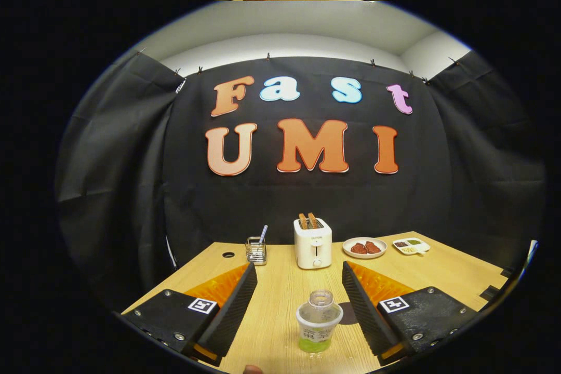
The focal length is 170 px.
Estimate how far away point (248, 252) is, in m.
0.562
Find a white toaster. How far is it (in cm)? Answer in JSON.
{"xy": [313, 240], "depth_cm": 51.3}
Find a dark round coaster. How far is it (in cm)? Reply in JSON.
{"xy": [345, 305], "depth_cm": 31.0}
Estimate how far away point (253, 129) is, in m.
0.777
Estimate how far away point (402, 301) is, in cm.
6.1
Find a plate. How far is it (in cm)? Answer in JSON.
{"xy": [348, 244], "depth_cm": 67.9}
